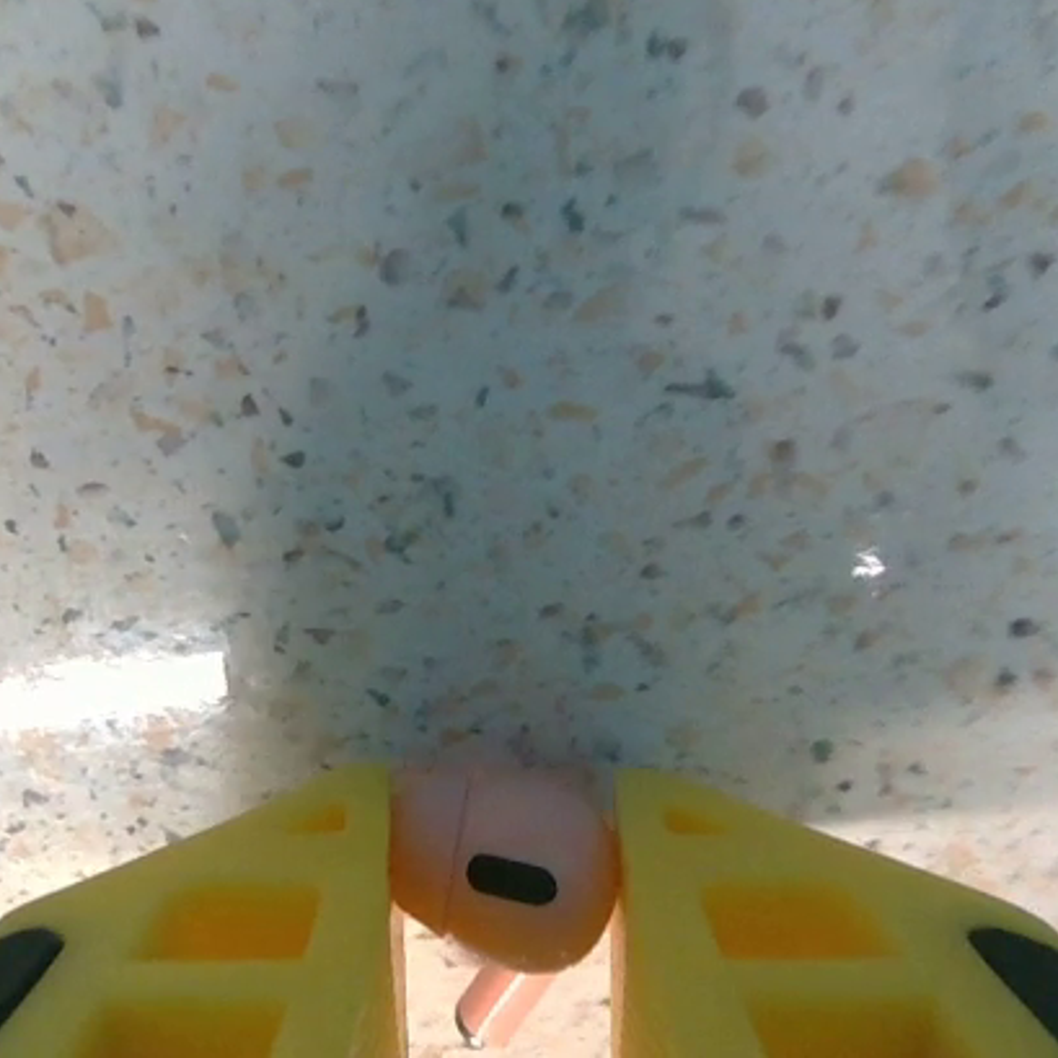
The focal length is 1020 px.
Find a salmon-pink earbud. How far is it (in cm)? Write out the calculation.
Pixel: (503, 852)
Opposite edges: (504, 772), (504, 966)
Span in pixels = 966 − 772 = 194 px
Physical span ≈ 1.5 cm
Distance = focal length × physical span / span in pixels = 1020 × 1.5 / 194 = 7.9 cm
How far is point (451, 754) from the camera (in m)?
0.09
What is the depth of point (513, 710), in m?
0.09
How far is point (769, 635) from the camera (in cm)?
9.0
